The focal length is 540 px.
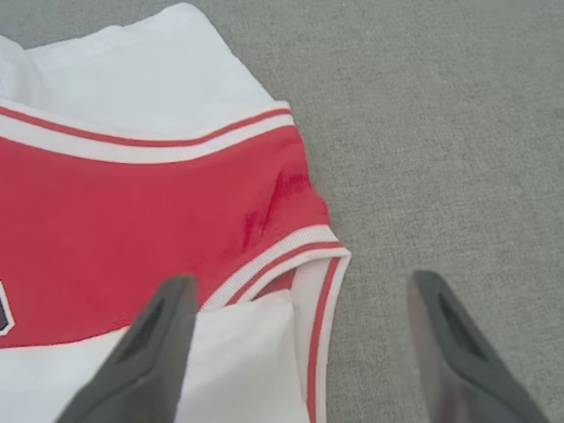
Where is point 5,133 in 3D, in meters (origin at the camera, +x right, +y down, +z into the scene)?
(-0.132, -0.037, 0.270)

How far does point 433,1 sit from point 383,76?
0.085 meters

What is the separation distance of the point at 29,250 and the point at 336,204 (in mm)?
138

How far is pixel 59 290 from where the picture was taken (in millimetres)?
228

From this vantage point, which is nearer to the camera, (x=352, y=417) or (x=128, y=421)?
(x=128, y=421)

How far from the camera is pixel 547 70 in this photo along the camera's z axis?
31.2 centimetres

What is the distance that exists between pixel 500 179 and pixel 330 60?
117 mm

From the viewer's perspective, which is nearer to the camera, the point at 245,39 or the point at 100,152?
the point at 100,152

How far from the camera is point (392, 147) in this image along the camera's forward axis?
27.1cm

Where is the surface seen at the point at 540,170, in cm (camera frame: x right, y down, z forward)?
(13.2, -2.1, 26.5)

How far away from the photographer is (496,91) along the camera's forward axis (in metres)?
0.298

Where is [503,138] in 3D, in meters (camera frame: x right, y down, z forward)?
(0.117, -0.038, 0.277)

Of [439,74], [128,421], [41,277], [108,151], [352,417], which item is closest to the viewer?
[128,421]

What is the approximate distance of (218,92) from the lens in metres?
0.286

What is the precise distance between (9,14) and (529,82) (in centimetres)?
30.6

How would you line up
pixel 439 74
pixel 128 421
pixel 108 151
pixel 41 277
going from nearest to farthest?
pixel 128 421
pixel 41 277
pixel 108 151
pixel 439 74

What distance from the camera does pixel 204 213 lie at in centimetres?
24.5

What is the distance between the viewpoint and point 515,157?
0.270 metres

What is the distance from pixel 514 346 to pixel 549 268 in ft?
0.145

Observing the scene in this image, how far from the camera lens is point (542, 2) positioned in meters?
0.357

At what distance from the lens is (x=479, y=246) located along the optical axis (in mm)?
239

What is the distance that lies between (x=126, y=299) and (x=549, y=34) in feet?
0.975

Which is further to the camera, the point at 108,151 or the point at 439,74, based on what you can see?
the point at 439,74
